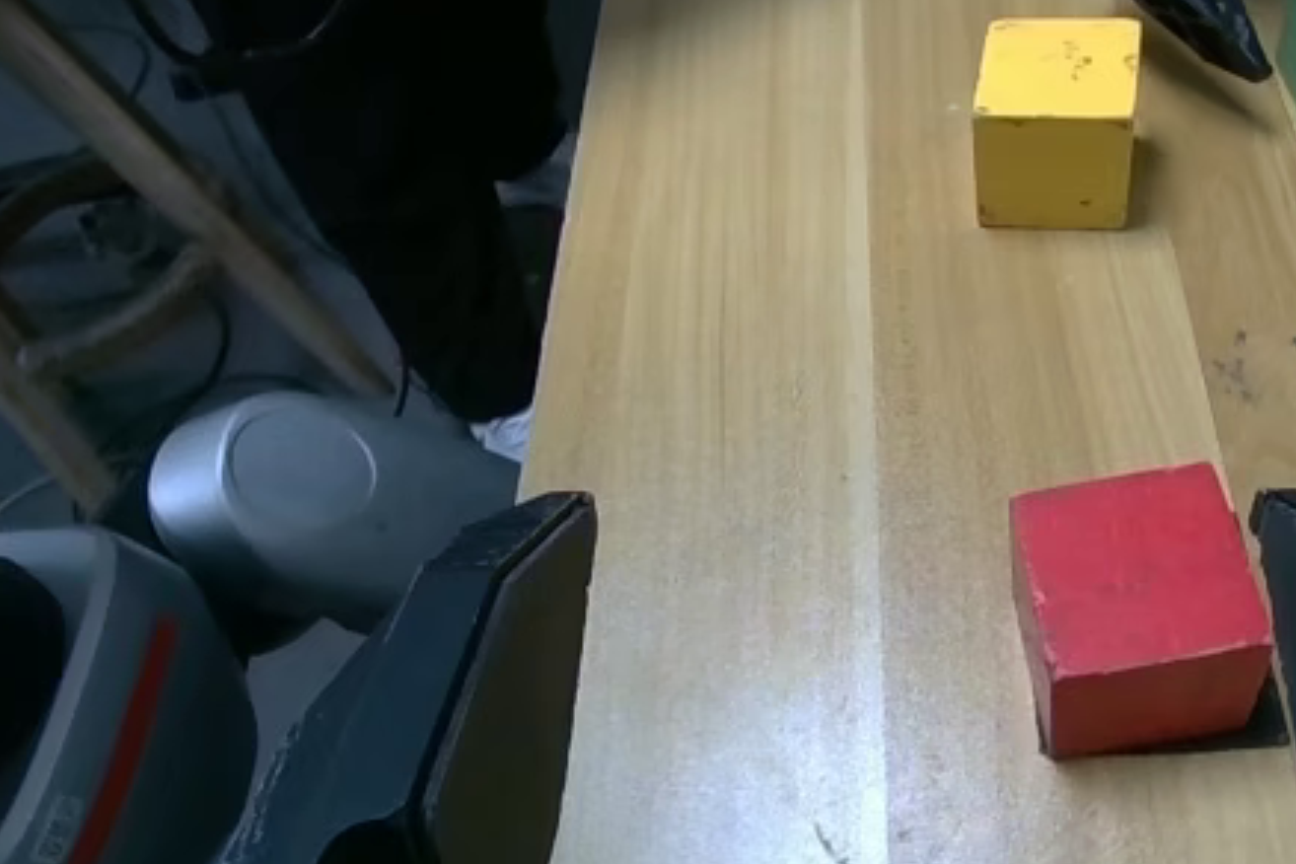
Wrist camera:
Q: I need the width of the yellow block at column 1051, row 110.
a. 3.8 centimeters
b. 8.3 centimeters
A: a. 3.8 centimeters
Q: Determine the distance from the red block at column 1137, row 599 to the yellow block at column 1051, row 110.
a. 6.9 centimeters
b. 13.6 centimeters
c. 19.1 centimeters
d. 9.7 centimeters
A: b. 13.6 centimeters
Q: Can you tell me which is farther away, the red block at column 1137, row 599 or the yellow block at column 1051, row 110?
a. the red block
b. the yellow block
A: b. the yellow block
